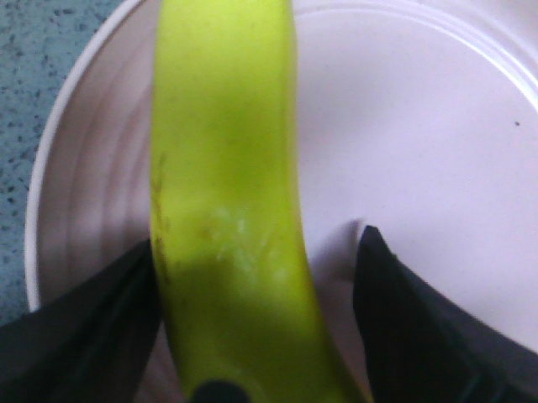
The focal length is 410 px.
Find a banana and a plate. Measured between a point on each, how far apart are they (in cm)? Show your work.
Banana: pixel (245, 325), depth ≈ 9.3 cm
Plate: pixel (417, 100), depth ≈ 14.4 cm
Gap in the image plane ≈ 8.3 cm
Depth gap = 14.4 - 9.3 = 5.1 cm
Distance = sqrt(gap in the image plane^2 + depth gap^2) = sqrt(8.3^2 + 5.1^2) = 9.7 cm
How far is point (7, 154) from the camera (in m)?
0.134
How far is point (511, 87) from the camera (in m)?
0.145
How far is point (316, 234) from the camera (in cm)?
13.5
